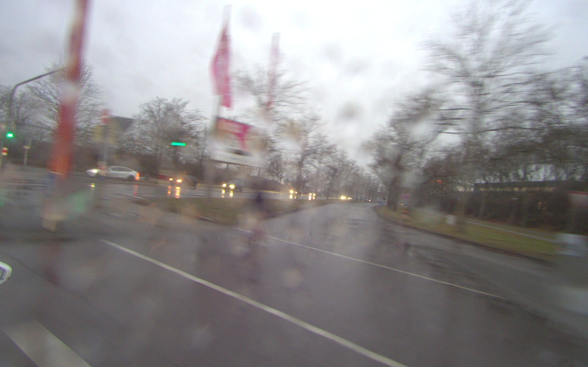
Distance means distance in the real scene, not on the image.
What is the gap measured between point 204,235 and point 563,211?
49659 mm

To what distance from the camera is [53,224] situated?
6368mm

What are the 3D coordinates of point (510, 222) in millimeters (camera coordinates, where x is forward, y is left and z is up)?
(44615, -31735, -4374)

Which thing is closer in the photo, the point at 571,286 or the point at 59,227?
the point at 59,227

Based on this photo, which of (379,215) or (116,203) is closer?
(116,203)

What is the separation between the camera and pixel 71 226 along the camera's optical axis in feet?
22.6

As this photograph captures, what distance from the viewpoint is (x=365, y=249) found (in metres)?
9.79

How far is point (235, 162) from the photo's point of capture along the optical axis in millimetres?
16414

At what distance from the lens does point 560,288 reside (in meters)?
7.34

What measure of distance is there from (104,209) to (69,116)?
3.99 metres

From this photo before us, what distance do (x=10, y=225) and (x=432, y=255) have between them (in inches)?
450

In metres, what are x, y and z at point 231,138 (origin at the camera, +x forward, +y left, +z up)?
(16.19, 3.39, 2.75)

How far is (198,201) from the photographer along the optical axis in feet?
59.9

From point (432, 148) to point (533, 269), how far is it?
2632 cm

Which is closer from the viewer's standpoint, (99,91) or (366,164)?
(99,91)

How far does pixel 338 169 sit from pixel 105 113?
58940 mm

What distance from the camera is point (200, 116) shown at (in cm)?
4211

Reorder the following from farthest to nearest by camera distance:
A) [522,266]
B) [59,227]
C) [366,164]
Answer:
[366,164] → [522,266] → [59,227]

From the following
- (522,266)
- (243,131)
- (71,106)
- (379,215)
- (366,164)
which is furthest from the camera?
(366,164)

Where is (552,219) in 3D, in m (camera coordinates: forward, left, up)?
(37.89, -32.32, -3.34)

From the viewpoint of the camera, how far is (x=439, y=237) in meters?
17.5

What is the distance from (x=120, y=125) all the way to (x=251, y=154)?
283 inches

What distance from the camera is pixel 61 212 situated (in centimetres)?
770
